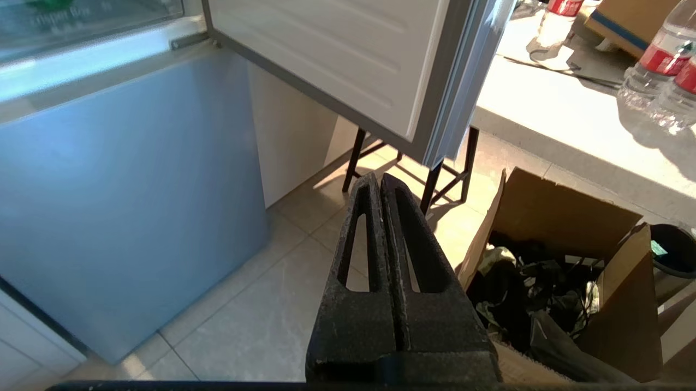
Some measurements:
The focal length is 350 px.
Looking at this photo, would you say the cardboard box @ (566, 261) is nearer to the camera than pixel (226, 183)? No
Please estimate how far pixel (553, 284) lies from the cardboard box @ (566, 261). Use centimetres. ~8.9 cm
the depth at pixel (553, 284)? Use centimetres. ~114.9 cm
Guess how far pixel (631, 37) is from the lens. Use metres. ~0.650 m
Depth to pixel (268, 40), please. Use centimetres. ~61.4 cm
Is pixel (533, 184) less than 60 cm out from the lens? No
